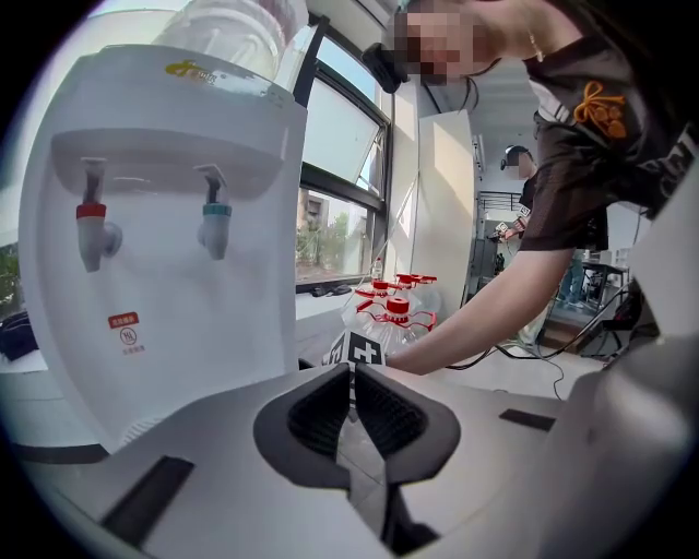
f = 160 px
The spot at pixel 490,205 appears at a camera distance of 488.6 centimetres.
The front-to-back separation from the teal tap at 215,223 back to the spot at pixel 276,235 is 7.1 centimetres.
The distance between the camera and the spot at pixel 220,185 comes out to 10.8 centimetres.
The range from the camera to the spot at pixel 230,203 is 13.6 centimetres.
Measured in 3D, the distance from the teal tap at 215,223 to the spot at pixel 490,205 is 772.0 centimetres.
Measured in 3D, the distance from the spot at pixel 285,134 to the spot at pixel 230,203 is 10.2 centimetres.
